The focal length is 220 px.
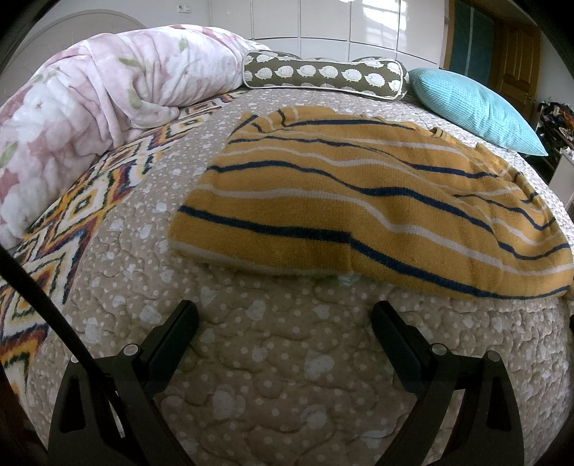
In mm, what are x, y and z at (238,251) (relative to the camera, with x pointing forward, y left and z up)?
(110, 24, -6)

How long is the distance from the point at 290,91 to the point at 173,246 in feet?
1.610

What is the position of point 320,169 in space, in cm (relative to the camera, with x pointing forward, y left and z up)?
(12.3, -2.0, 4.1)

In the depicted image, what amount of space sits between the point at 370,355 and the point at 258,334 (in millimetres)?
57

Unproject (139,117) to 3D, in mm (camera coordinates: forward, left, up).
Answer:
(285, 262, 220)

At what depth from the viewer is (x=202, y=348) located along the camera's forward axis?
94mm

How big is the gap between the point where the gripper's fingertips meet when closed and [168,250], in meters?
0.085

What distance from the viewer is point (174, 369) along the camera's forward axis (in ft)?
0.232

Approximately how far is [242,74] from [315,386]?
633mm

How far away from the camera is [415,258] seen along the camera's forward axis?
97 millimetres

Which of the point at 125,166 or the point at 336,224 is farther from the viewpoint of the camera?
the point at 125,166

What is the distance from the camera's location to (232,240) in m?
0.111

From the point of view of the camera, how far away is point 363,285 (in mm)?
119

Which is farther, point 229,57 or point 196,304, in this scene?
point 229,57

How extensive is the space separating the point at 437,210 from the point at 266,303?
0.353 ft

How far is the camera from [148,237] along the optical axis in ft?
0.471

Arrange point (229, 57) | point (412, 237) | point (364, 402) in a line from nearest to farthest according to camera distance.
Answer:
1. point (364, 402)
2. point (412, 237)
3. point (229, 57)

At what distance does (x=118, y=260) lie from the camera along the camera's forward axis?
128mm

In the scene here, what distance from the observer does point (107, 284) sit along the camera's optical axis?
11.3 cm

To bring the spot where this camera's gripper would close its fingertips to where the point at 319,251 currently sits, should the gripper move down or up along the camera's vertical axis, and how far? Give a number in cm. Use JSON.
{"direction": "up", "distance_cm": 3.0}

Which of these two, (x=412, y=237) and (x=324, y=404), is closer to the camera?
(x=324, y=404)

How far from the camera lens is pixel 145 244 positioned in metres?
0.139

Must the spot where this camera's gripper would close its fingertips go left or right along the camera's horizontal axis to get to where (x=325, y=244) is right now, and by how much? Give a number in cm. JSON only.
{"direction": "right", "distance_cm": 2.0}

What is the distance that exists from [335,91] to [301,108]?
1.036 ft

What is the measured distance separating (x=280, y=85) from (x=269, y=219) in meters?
0.510

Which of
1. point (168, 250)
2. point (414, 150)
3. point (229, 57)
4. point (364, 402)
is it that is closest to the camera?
point (364, 402)

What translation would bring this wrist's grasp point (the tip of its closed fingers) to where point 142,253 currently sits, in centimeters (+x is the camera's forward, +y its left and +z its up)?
(0.3, 10.1, 2.5)
